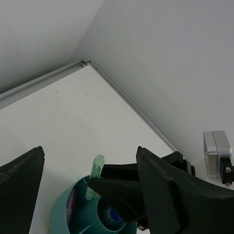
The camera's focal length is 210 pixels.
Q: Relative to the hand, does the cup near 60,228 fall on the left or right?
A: left
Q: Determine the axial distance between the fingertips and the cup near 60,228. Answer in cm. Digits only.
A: 1.1
